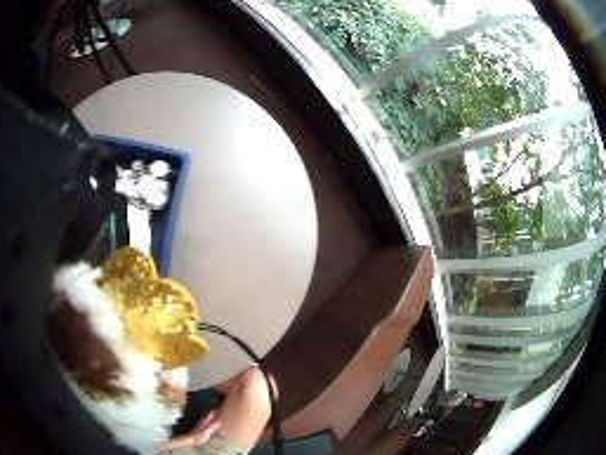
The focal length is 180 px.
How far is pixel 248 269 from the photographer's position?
0.45m

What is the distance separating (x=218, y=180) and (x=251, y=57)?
1.40 metres

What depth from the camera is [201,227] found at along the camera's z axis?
15.22 inches

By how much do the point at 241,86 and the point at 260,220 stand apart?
1.12 metres

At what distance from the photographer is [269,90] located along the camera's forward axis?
3.537 feet

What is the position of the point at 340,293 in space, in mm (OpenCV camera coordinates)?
(260, 454, 1181)

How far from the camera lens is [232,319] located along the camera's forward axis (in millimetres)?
409

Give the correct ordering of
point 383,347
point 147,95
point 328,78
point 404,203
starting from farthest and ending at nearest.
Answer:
point 404,203 → point 328,78 → point 383,347 → point 147,95

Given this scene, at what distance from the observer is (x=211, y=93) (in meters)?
0.40

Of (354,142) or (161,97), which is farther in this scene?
(354,142)

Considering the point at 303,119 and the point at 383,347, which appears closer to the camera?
the point at 383,347

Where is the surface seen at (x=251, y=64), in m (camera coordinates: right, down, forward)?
(-0.390, -1.271, 1.008)

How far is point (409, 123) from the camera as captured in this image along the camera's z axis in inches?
42.69

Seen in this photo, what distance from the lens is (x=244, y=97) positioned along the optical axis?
1.491 ft

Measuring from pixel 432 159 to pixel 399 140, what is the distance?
0.30 metres

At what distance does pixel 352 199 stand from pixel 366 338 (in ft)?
3.22

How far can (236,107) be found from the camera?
44.4cm

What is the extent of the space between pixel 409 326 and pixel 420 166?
3.807 feet

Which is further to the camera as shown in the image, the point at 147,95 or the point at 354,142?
the point at 354,142

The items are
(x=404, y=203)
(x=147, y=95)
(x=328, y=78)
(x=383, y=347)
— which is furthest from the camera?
(x=404, y=203)

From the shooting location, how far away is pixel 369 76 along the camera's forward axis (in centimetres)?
99.6

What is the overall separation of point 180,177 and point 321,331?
3.371 feet

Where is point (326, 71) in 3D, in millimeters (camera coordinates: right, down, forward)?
(196, -1141, 1015)
